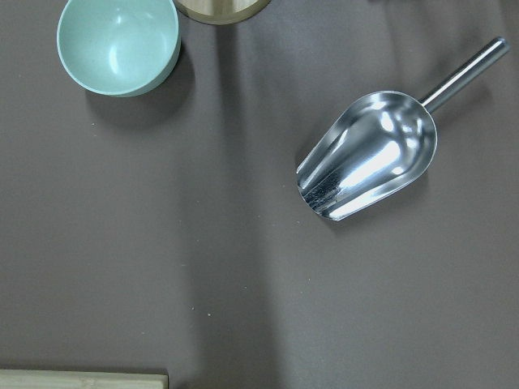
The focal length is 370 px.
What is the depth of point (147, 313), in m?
0.430
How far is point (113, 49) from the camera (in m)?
0.446
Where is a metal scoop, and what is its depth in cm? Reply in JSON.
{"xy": [379, 146], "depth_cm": 38.8}
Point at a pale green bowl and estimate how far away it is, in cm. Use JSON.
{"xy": [117, 44], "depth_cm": 44.6}
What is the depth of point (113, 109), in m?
0.451
